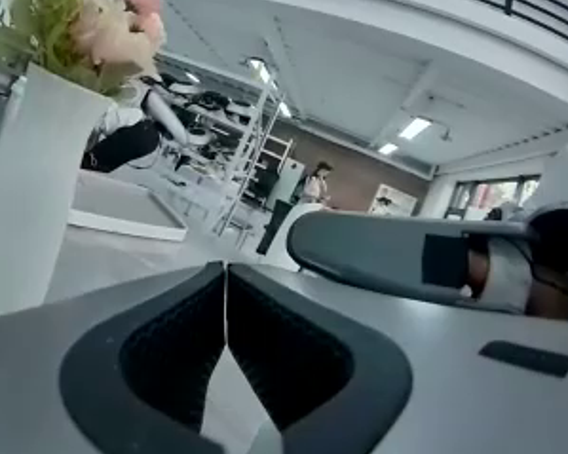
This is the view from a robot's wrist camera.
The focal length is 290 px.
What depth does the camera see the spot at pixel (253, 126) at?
Approx. 246.3 cm.
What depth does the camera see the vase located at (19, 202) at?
Approx. 17.1 cm.
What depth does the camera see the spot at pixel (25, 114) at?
Approx. 15.3 cm.
